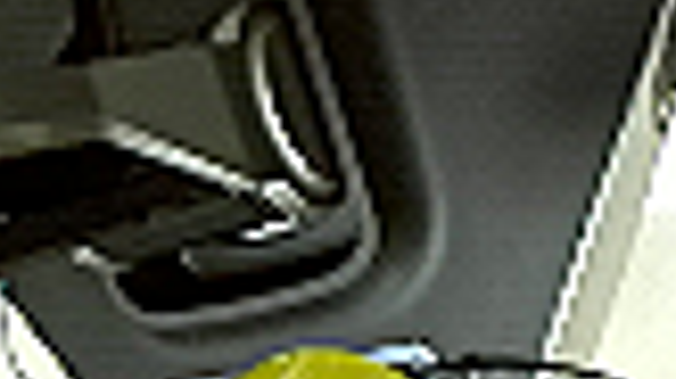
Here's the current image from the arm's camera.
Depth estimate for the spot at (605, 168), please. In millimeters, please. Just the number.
401
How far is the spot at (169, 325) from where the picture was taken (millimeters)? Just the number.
506
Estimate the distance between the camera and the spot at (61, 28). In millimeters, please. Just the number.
568
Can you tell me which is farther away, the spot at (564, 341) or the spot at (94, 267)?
spot at (94, 267)
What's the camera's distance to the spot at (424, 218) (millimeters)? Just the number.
443
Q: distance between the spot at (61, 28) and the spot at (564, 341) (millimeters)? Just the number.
420
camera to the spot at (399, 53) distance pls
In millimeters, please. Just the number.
445
